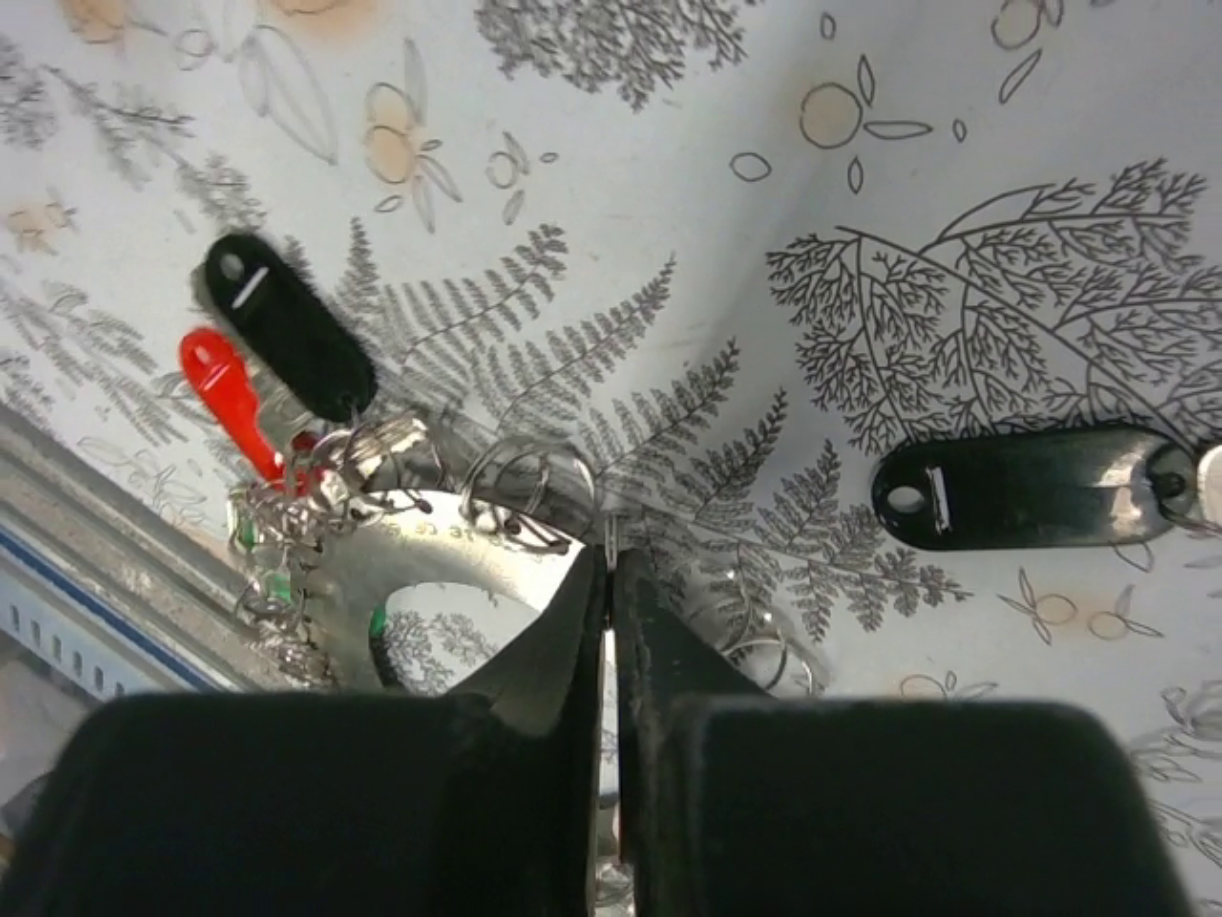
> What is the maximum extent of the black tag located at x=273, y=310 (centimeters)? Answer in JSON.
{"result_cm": 4.9}
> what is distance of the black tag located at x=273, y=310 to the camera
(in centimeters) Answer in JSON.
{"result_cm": 16.7}
